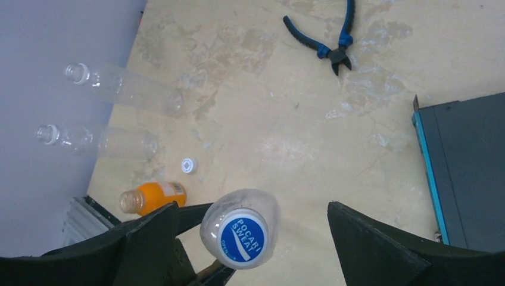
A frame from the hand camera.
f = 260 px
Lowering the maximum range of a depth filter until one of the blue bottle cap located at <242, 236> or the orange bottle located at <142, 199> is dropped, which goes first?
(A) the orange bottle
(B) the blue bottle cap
A

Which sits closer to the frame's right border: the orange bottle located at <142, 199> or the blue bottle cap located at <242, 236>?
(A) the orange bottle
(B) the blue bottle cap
B

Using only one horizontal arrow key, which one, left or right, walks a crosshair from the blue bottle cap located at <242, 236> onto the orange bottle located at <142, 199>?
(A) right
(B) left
B

